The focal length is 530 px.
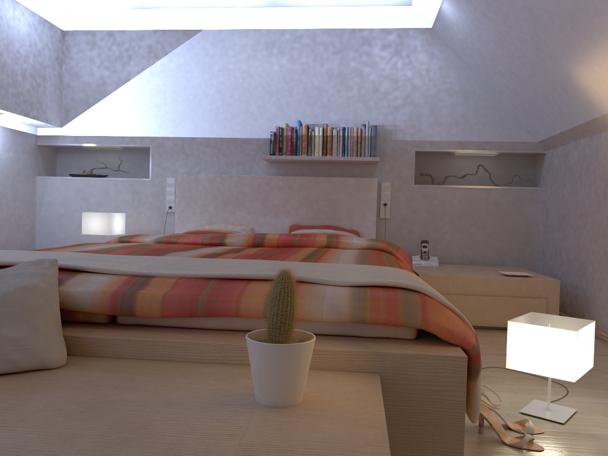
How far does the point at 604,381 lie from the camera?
2285mm

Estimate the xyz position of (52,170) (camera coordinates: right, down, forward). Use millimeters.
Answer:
(-2292, -522, 4799)

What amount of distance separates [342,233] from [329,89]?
1216mm

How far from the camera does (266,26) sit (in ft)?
14.2

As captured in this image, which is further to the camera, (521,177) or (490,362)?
(521,177)

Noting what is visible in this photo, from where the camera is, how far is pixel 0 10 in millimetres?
3721

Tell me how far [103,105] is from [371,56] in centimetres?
230

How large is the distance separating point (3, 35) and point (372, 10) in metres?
2.77

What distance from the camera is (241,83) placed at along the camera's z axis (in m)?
4.37

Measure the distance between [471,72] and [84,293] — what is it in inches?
143

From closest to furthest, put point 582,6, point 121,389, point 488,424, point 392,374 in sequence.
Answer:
point 121,389
point 392,374
point 488,424
point 582,6

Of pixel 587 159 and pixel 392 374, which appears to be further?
pixel 587 159

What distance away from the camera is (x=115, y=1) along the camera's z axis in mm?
4295

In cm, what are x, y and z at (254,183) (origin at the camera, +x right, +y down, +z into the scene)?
(-40, -36, 427)

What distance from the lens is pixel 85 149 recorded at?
4831mm

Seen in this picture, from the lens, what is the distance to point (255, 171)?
14.4 ft

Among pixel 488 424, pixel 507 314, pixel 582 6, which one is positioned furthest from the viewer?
pixel 507 314

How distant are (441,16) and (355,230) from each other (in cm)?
172

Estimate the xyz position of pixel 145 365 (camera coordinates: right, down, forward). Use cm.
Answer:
(-39, 34, 130)

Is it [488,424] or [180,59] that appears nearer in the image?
[488,424]

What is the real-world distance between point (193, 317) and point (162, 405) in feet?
1.44

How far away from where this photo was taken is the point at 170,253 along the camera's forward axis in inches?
91.9

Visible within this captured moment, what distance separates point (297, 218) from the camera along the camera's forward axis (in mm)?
4241
